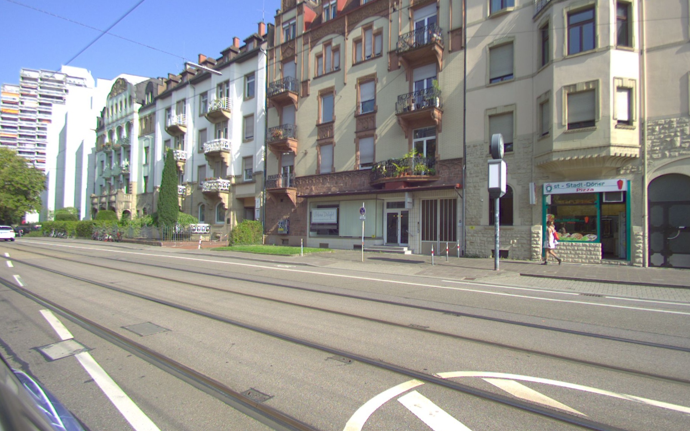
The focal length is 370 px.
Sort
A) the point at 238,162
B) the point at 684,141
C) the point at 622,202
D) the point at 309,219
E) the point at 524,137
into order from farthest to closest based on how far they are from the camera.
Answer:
the point at 238,162
the point at 309,219
the point at 524,137
the point at 622,202
the point at 684,141

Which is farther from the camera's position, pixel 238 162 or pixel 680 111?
pixel 238 162

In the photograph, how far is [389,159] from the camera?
73.8 ft

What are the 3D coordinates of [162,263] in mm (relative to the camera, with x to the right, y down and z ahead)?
(-7905, 2021, 16084)

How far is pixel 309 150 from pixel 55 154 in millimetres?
73596

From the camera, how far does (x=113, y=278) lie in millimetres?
10628

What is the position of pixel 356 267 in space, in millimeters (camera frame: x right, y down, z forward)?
(520, 2196, 16248)

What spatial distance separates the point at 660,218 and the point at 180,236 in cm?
3273

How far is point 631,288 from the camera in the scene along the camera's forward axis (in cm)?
1110

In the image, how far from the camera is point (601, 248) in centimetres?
1556

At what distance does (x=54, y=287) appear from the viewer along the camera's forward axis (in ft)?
28.9

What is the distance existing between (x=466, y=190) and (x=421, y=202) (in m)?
2.77

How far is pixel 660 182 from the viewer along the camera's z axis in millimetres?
14762

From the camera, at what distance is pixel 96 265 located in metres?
14.3

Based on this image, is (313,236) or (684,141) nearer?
(684,141)

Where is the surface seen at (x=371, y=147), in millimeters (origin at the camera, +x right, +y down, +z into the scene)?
(1669, -4168, 23594)

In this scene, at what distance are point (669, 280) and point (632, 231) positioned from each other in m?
3.93

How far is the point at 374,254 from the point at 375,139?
22.9 feet

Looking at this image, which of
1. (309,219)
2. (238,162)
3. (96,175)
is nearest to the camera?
(309,219)

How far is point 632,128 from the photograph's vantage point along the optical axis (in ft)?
48.9

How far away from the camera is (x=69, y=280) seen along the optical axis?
33.3 ft

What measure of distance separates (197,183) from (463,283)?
103ft

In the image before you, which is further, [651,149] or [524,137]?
[524,137]
